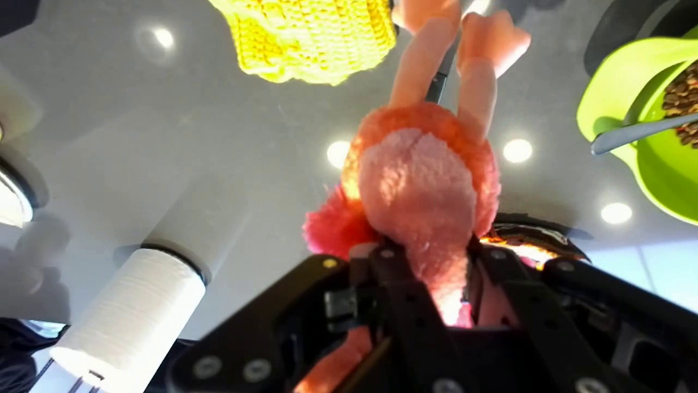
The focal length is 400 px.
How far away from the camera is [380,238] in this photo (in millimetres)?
152

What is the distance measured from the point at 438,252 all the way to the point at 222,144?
0.443m

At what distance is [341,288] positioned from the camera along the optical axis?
11.7cm

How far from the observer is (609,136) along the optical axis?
11.18 inches

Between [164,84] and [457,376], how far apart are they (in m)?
0.510

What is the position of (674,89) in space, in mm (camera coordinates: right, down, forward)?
(259, -85, 319)

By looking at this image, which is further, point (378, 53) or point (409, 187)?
point (378, 53)

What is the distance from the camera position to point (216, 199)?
60.8 cm

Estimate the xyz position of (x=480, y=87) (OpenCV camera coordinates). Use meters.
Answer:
(0.058, -0.049, 0.178)

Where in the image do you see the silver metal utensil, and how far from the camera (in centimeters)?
[638,134], 28.4 centimeters

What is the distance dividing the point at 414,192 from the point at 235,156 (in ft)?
1.423

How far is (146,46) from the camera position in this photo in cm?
45.5

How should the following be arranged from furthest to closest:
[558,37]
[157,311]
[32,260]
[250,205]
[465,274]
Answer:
1. [32,260]
2. [157,311]
3. [250,205]
4. [558,37]
5. [465,274]

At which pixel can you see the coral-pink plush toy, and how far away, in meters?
(420, 186), 0.146 meters

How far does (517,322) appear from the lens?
9.2cm

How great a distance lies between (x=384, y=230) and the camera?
0.486 feet

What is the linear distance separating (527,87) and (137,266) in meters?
0.690

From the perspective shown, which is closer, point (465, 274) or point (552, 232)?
point (465, 274)

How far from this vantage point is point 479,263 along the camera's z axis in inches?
5.01
